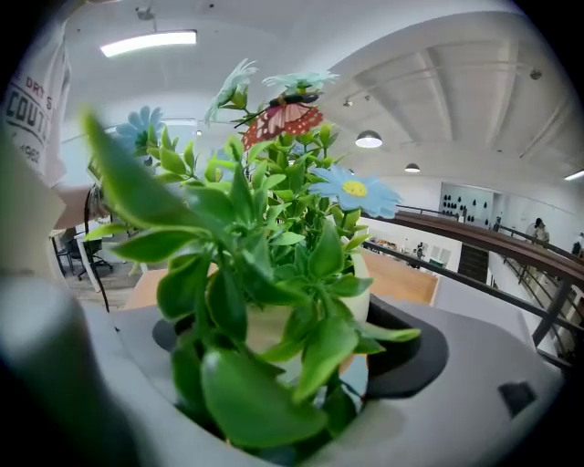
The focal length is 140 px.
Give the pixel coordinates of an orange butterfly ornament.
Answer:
(285, 114)

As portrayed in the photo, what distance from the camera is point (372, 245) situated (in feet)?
2.545

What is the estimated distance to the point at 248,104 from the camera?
200.2cm

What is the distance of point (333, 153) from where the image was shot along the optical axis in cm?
599.7
